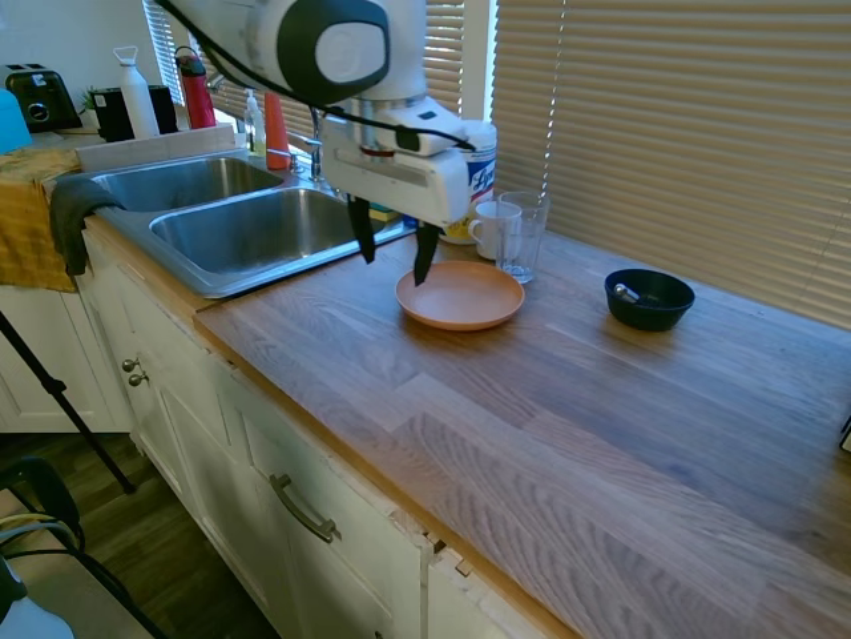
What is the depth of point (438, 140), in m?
0.503
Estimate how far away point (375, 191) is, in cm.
59.4
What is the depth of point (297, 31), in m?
0.405
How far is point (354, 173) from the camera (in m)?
0.604
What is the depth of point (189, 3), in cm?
44.7
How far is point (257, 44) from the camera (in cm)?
42.9
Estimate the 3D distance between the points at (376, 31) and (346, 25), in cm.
3.1
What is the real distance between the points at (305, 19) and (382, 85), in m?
0.106
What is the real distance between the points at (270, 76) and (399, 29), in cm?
12.5
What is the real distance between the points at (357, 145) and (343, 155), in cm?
3.2
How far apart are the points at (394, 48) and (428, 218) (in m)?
0.166
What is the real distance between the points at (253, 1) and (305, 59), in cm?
7.4
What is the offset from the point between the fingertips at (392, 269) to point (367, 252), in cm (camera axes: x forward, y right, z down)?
1.1, -3.4, -2.4
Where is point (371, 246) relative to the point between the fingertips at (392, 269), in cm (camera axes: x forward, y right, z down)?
1.3, -2.9, -3.1
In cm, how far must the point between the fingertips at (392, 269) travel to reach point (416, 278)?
5.0
